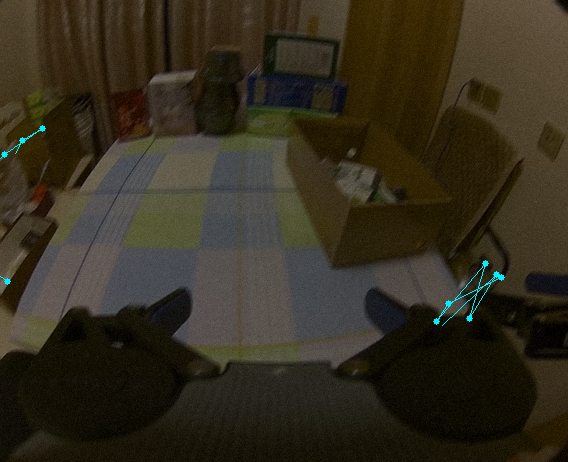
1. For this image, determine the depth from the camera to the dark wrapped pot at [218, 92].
66.3 cm.
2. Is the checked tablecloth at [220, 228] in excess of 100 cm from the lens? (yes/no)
No.
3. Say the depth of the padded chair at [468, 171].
76.2 cm.
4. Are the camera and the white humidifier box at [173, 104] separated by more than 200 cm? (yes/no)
No.
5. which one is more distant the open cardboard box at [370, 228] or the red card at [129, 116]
The red card.
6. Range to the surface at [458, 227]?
81.4 cm.
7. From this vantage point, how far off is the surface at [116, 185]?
55.3 cm.
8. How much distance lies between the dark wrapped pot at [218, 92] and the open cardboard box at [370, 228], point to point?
56.0 cm.
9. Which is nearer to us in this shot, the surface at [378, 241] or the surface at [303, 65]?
The surface at [378, 241].
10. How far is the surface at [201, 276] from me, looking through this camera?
39.5 cm.
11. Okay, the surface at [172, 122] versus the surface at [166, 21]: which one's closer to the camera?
The surface at [172, 122].
